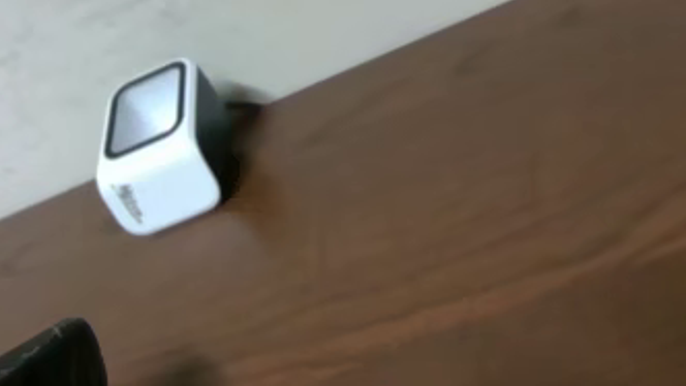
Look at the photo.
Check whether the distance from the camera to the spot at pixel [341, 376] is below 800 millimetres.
yes
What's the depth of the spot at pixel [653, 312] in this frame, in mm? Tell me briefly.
Close to 274 millimetres.
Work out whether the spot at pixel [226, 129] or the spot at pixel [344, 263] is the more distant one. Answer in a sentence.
The spot at pixel [226, 129] lies farther out.
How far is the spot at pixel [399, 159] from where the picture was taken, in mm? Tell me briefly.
459 millimetres, roughly.
